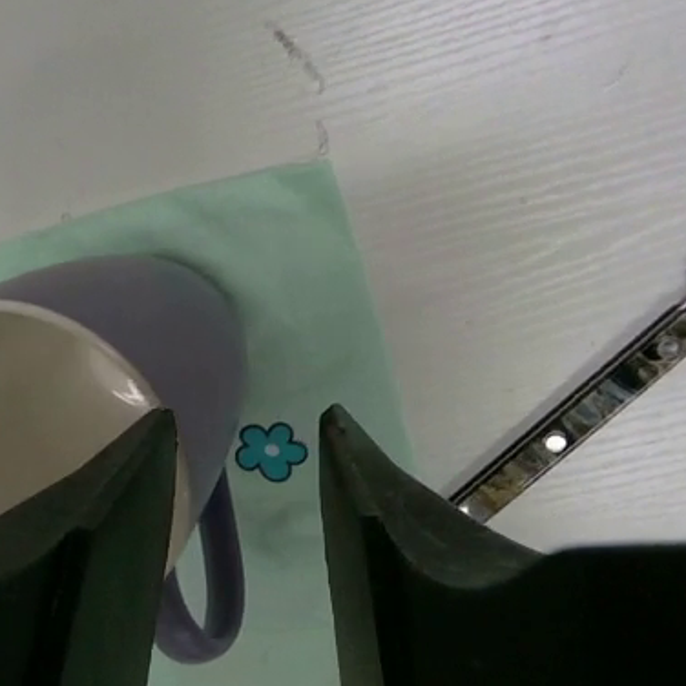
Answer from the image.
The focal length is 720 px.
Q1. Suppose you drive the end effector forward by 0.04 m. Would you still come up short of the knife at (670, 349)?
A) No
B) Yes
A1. B) Yes

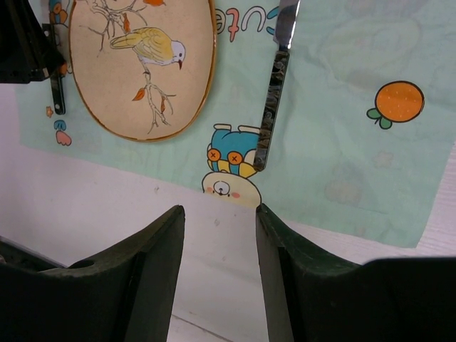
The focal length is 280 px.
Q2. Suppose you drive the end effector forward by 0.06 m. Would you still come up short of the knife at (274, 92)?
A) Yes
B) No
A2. A) Yes

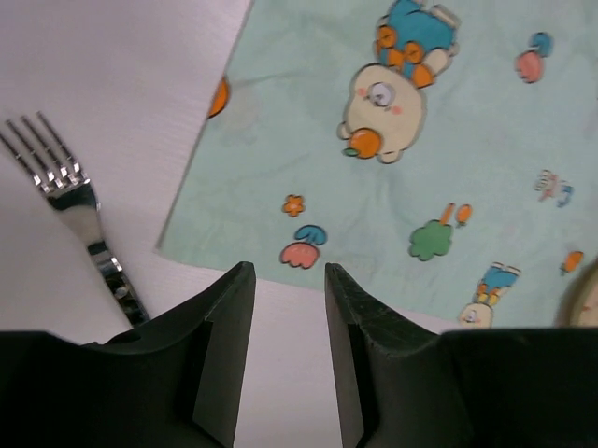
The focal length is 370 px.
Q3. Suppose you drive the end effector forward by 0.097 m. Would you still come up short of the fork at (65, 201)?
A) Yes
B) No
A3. B) No

